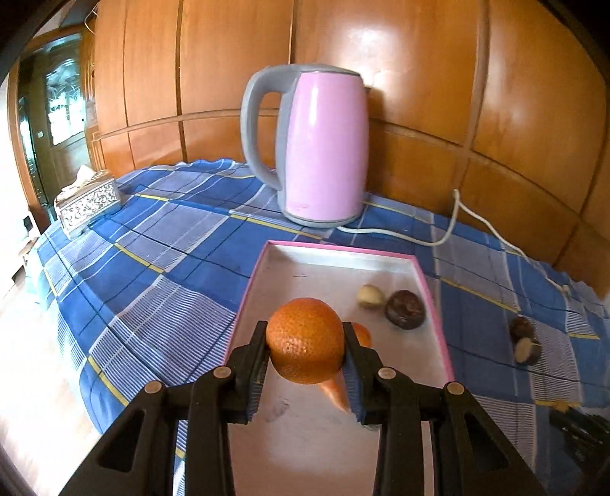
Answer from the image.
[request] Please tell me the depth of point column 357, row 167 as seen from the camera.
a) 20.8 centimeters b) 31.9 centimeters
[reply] b)
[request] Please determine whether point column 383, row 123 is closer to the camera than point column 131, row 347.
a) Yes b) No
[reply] b)
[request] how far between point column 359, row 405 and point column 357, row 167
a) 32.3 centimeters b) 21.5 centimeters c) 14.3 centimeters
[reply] a)
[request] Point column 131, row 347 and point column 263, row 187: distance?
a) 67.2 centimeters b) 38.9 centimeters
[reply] b)
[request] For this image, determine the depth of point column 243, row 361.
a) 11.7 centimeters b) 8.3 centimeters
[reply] b)
